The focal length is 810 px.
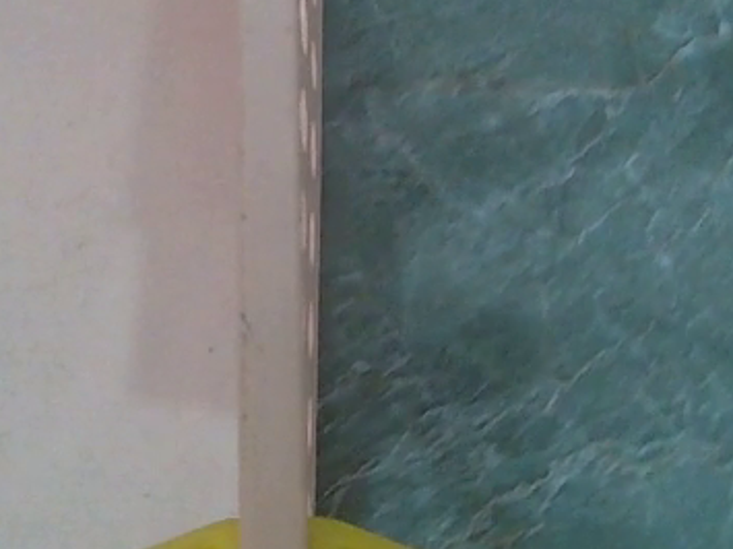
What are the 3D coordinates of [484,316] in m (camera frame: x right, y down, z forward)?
(0.021, 0.007, 0.147)

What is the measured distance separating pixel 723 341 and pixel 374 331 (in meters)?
0.059

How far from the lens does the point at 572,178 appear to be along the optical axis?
0.147 meters

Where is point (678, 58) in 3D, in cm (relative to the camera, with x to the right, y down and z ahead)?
(5.5, -3.8, 14.8)

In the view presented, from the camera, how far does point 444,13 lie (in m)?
0.153

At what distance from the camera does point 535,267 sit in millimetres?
146

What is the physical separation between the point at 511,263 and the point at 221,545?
82 millimetres

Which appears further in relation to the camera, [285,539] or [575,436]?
[575,436]

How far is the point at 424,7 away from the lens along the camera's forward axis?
153 mm

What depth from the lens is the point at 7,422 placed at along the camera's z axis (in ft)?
0.483

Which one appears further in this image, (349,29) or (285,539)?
(349,29)

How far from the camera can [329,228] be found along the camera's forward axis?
15.1cm

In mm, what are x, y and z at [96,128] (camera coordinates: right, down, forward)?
(-52, -28, 151)

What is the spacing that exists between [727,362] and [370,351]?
0.060 metres

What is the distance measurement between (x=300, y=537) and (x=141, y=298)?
0.089 metres

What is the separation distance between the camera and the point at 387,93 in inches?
5.99

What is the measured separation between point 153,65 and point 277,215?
95 millimetres

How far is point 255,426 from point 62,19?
11.8 cm

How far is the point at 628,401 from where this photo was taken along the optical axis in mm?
143

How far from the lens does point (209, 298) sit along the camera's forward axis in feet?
0.480

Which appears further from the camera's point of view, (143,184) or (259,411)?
(143,184)
